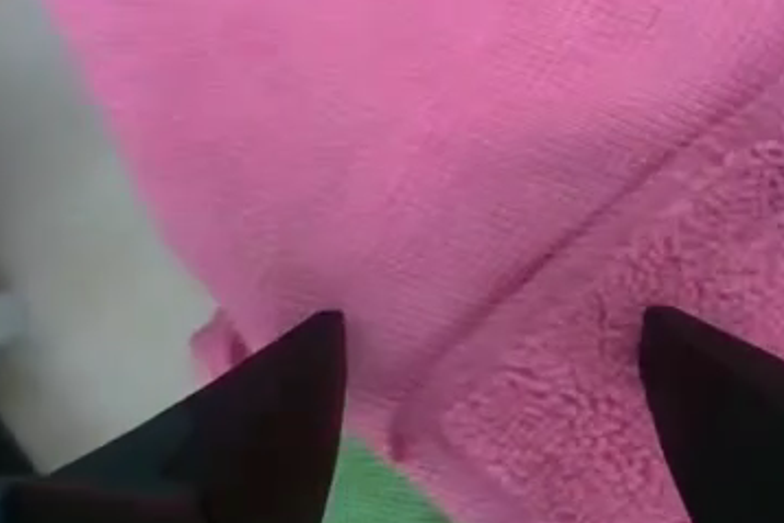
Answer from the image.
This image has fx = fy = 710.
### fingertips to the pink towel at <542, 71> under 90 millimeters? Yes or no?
Yes

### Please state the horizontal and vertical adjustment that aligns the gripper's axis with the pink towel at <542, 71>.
8 millimeters to the right and 39 millimeters up

